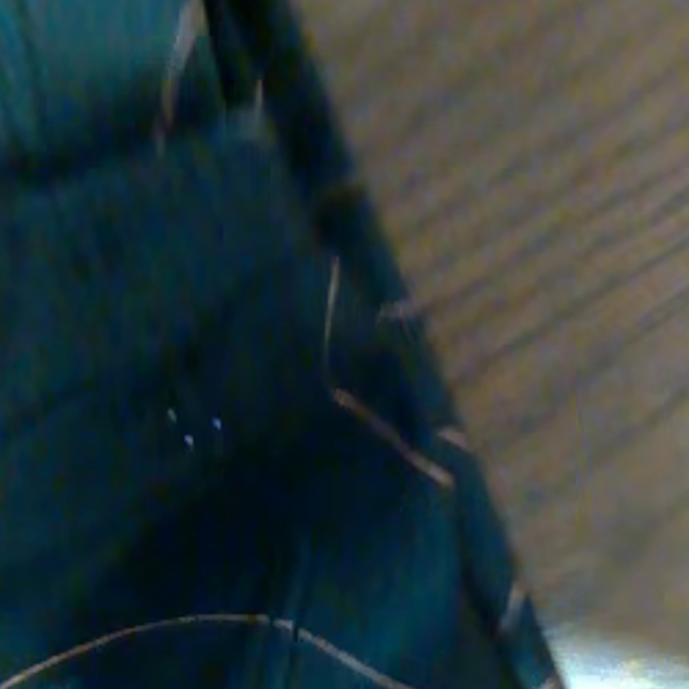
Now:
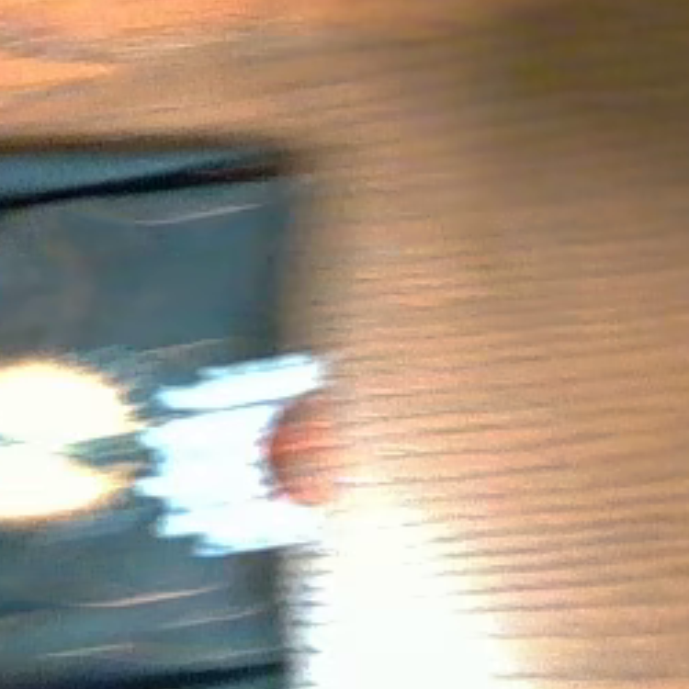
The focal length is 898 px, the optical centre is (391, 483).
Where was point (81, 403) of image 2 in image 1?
out of view
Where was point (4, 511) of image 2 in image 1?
out of view
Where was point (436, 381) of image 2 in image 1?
out of view
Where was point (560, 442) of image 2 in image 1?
out of view
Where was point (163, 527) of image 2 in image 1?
out of view
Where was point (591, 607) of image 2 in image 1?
out of view
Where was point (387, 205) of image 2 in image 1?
out of view
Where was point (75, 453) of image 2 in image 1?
out of view
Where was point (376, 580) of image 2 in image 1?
out of view
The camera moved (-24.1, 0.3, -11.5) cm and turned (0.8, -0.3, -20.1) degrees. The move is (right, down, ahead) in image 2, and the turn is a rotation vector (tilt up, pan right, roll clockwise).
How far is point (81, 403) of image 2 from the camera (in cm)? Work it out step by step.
Same point in image 1: out of view, so can't triangulate
Depth: about 22.0 cm
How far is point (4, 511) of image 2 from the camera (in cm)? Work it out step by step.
Same point in image 1: out of view, so can't triangulate
Depth: about 22.6 cm
